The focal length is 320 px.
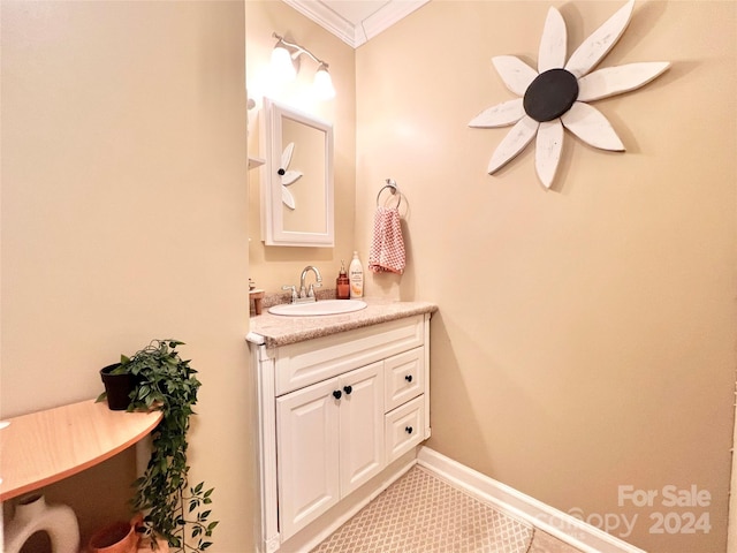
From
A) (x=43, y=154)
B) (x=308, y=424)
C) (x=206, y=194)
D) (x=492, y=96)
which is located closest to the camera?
(x=43, y=154)

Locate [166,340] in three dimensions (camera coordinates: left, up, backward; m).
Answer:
(0.55, -0.17, -0.86)

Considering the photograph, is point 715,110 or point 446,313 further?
point 446,313

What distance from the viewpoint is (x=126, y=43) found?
797 millimetres

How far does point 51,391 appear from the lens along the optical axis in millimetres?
722

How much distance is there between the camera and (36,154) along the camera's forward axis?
69 cm

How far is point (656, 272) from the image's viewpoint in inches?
43.3

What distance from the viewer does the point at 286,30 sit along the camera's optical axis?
5.45 feet

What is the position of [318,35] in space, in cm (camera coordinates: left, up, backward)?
(29, 137, -180)

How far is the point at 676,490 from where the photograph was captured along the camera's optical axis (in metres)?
1.10

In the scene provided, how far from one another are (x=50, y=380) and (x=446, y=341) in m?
1.47

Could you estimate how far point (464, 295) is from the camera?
1574 millimetres

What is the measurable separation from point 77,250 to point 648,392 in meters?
1.81

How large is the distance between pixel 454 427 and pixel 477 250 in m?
0.92

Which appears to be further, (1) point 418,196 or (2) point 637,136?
(1) point 418,196

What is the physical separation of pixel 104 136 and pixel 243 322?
624 mm

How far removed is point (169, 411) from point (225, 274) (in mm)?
428

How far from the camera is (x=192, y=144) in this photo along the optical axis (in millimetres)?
923

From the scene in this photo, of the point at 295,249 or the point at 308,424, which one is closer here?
the point at 308,424

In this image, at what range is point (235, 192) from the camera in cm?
102

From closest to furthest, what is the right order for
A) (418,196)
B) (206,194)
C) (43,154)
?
(43,154), (206,194), (418,196)

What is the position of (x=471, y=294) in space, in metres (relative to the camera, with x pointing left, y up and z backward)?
(-0.51, -0.09, -1.55)

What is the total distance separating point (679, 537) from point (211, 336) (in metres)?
1.74
